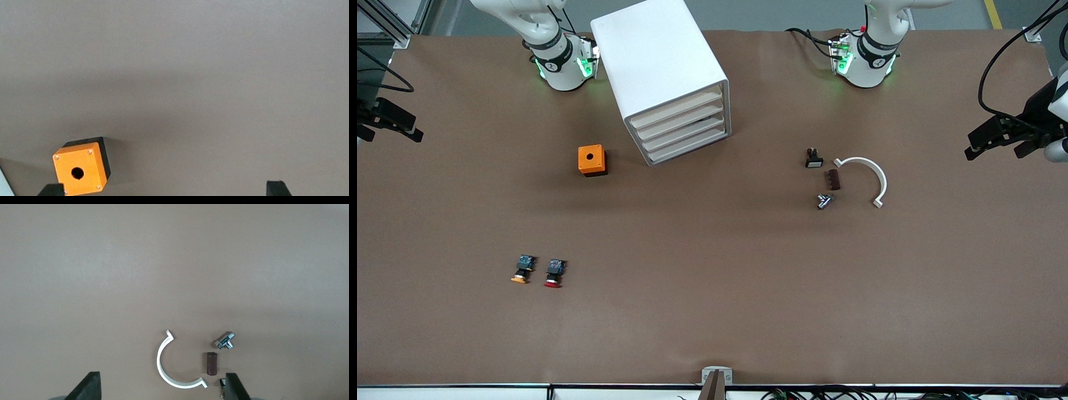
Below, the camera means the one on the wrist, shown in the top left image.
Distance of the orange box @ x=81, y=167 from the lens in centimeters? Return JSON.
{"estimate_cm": 57.5}
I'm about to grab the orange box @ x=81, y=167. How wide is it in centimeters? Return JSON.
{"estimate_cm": 8.6}
